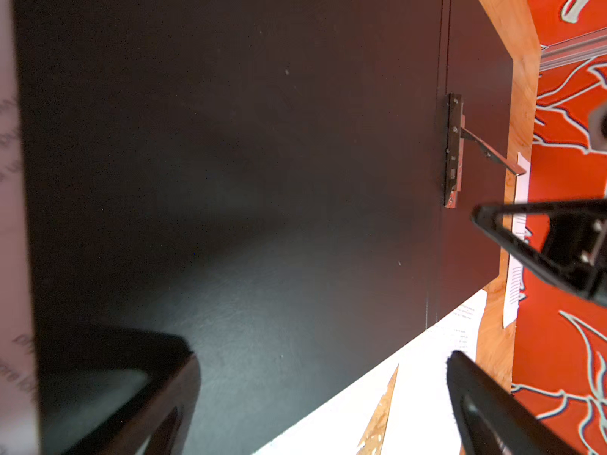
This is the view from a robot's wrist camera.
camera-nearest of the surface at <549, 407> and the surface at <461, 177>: surface at <461, 177>
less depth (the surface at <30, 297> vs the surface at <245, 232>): surface at <30, 297>
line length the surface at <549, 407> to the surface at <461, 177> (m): 0.64
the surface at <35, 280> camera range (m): 0.07
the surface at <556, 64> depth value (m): 0.52
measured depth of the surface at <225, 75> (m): 0.10
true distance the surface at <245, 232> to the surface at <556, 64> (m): 0.79
